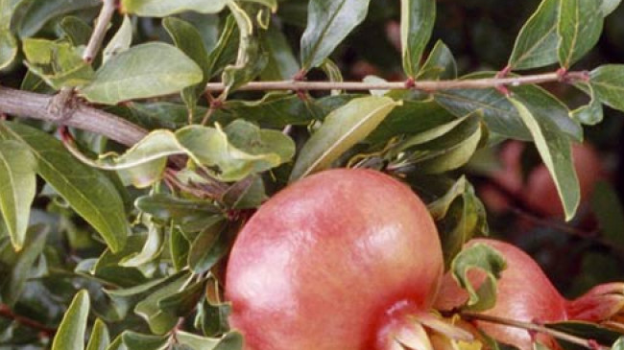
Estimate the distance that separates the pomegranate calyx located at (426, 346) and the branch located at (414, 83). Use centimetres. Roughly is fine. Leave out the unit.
12

